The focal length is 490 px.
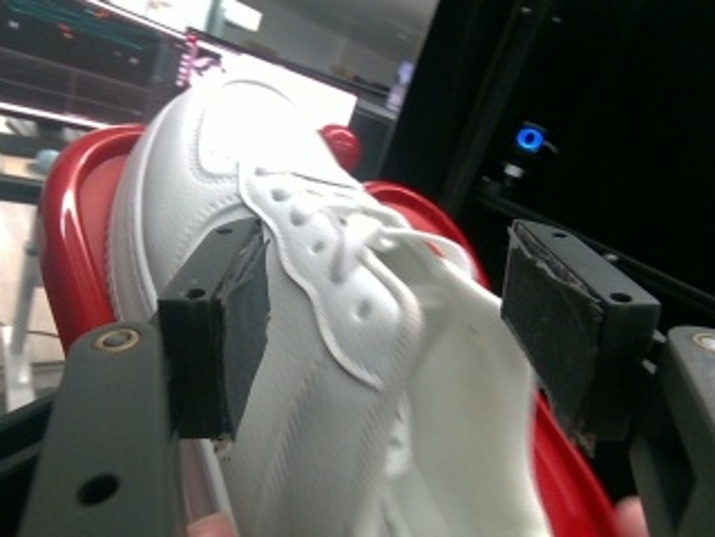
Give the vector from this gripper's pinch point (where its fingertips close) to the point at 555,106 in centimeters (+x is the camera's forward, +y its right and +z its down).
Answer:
(131.1, 57.6, -47.1)

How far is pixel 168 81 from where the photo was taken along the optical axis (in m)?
1.546

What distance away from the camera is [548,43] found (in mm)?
1428

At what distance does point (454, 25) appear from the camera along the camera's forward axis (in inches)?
56.08

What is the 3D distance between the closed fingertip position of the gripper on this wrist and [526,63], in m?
1.507

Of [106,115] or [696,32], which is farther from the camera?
[106,115]

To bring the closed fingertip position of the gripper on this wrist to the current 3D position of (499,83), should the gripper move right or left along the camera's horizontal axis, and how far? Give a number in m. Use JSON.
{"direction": "right", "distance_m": 0.417}

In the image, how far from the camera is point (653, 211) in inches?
47.37

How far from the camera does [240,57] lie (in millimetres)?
1597

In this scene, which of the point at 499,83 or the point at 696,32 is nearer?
the point at 696,32

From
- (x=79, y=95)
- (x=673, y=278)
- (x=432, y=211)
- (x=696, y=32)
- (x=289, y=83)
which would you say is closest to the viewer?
(x=432, y=211)

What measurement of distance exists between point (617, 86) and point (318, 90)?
95.5cm

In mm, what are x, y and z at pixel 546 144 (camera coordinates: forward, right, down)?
(1429, 557, -366)

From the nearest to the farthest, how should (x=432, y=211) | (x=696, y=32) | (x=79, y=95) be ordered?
(x=432, y=211), (x=696, y=32), (x=79, y=95)

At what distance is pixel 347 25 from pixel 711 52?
1.816m

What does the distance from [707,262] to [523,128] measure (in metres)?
0.629

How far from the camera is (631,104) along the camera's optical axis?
1.281 meters

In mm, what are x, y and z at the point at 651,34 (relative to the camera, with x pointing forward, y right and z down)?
(1266, 771, -613)

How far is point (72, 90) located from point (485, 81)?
47.31 inches

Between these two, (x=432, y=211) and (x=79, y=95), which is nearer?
(x=432, y=211)

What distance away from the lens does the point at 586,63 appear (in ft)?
4.493

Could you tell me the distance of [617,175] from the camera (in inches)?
50.36

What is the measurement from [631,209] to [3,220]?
1.868 meters

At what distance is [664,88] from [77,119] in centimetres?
161.3

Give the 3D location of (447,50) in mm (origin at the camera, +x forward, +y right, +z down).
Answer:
(1444, 270, -650)

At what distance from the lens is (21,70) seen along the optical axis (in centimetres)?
124.9
